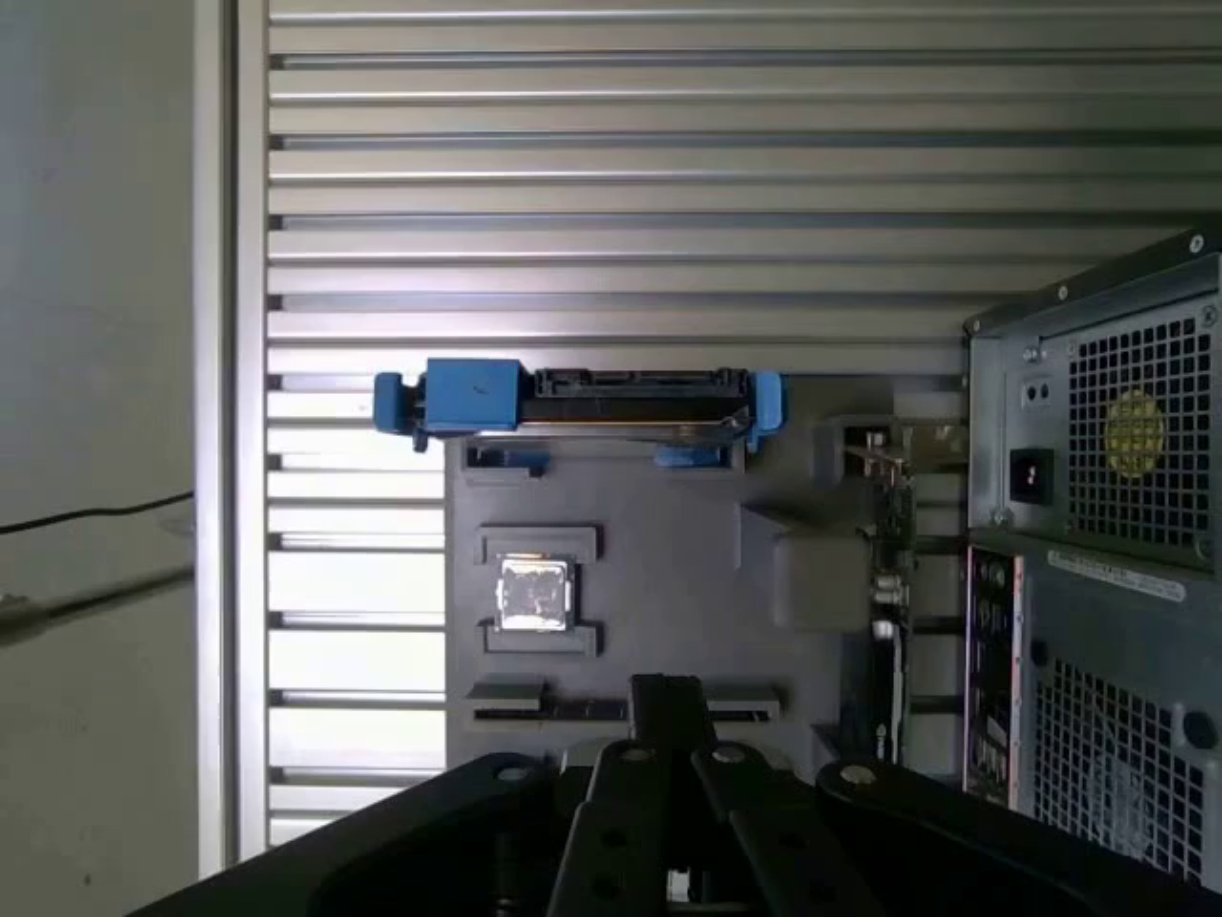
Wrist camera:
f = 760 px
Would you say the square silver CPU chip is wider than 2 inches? no
